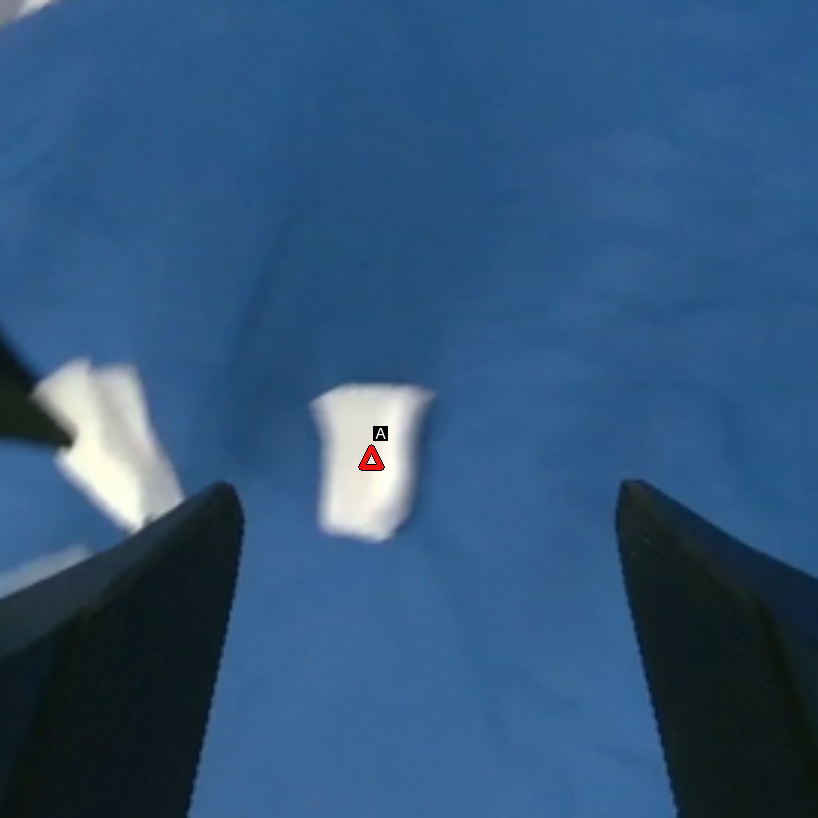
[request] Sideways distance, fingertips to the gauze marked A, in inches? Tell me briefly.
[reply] About 1.1 inches to the left.
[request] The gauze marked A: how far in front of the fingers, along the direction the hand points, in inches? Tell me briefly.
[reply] The gauze marked A: 5.6 inches.
